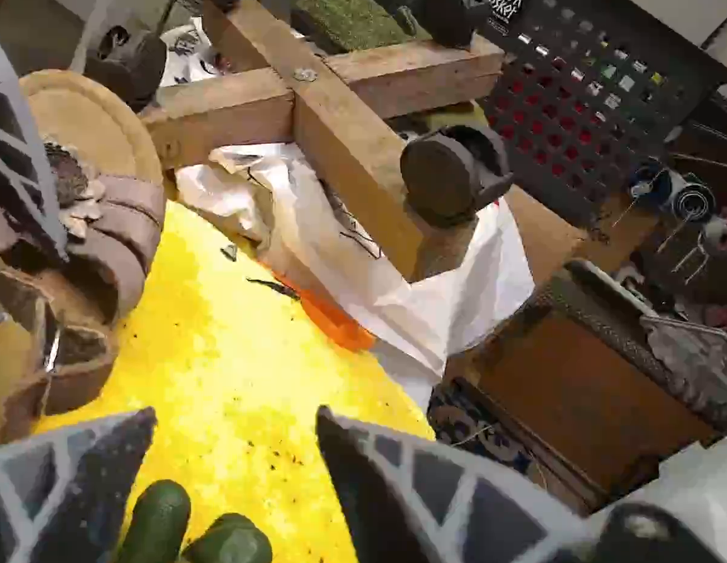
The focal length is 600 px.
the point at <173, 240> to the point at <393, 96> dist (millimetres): 212
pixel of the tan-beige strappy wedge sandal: <93, 140>
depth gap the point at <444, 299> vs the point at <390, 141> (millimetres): 92
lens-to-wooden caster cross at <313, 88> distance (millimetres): 389
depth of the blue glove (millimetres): No blue glove in this image.
